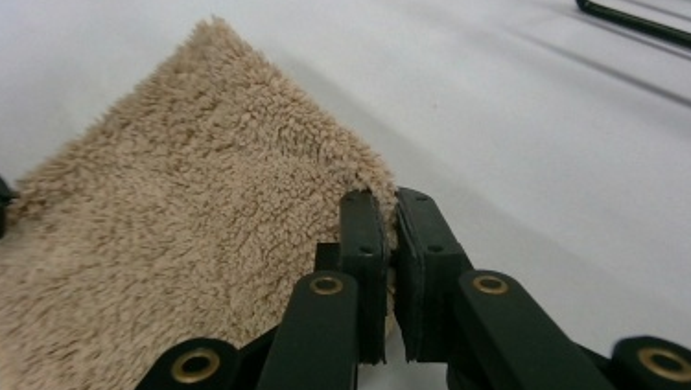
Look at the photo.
1. Can you tell how far the spot at pixel (0, 341) is from the camera (centimeters)?
The range from the camera to the spot at pixel (0, 341) is 10 centimeters.
2. I need to know which of the spot at pixel (435, 341) and the towel at (179, 251) is farther from the camera.
Out of the spot at pixel (435, 341) and the towel at (179, 251), the one further from the camera is the towel at (179, 251).
3. the depth at the spot at pixel (174, 8) (centimeters)?
From the viewpoint of this photo, the spot at pixel (174, 8) is 22 centimeters away.
4. distance camera the spot at pixel (35, 89)
[centimeters]
The spot at pixel (35, 89) lies at roughly 21 centimeters from the camera.
5. In three-dimensional space, how far apart are the spot at pixel (174, 8) and the towel at (179, 251) (centimeters)?
In the real scene, the spot at pixel (174, 8) and the towel at (179, 251) are separated by 16 centimeters, point to point.
6. Please tell me the depth of the spot at pixel (332, 162) as seen from the camera. [centimeters]
Looking through the camera, the spot at pixel (332, 162) is about 12 centimeters away.
